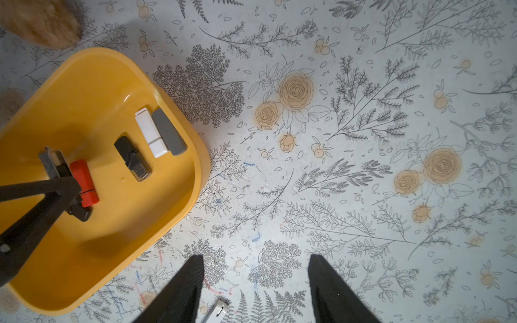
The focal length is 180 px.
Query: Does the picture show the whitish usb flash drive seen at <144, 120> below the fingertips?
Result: No.
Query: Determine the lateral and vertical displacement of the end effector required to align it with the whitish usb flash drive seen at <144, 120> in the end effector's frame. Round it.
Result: Go 13 cm left and 3 cm up.
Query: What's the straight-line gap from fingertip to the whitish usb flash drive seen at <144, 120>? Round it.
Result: I estimate 20 cm.
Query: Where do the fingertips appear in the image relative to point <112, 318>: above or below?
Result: In the image, the fingertips are above point <112, 318>.
